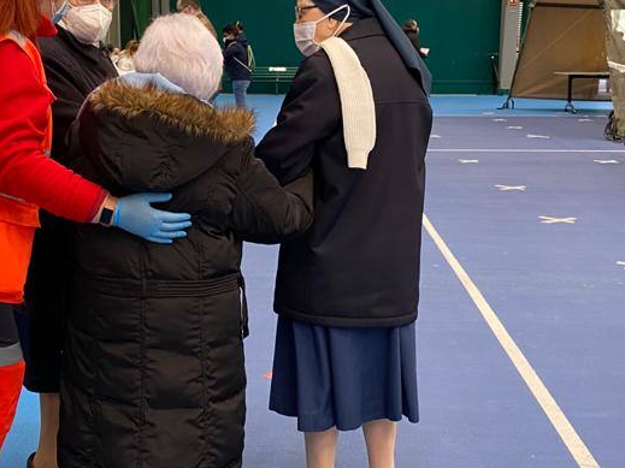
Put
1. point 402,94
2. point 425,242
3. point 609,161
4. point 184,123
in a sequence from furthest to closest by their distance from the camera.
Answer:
point 609,161 → point 425,242 → point 402,94 → point 184,123

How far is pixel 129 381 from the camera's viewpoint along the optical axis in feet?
6.68

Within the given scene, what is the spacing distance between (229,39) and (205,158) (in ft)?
38.3

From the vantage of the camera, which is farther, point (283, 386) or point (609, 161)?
point (609, 161)

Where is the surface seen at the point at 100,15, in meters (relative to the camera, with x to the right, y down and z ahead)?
(-0.63, -0.65, 2.47)

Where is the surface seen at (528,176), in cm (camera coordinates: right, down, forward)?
(219, -59, 873)

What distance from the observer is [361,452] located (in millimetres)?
3055

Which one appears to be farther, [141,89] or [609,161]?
[609,161]

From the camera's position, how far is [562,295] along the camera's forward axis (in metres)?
4.81

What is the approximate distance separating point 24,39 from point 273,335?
2.49 meters

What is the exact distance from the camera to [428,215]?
22.7 feet

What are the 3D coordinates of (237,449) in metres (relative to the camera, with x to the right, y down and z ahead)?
(-0.19, 0.55, 2.19)

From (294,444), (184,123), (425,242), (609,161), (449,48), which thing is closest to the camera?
(184,123)

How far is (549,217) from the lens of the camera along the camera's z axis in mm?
6823

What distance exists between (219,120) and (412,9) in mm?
17730

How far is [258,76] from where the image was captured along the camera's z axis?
19165 mm

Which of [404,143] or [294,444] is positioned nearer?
[404,143]

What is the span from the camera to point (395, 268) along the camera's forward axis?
2379 mm

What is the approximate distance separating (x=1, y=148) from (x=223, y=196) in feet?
1.69

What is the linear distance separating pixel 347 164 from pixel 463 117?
1279 cm

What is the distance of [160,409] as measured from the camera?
205 cm

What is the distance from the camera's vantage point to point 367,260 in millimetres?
2346

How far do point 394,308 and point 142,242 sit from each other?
2.51 ft
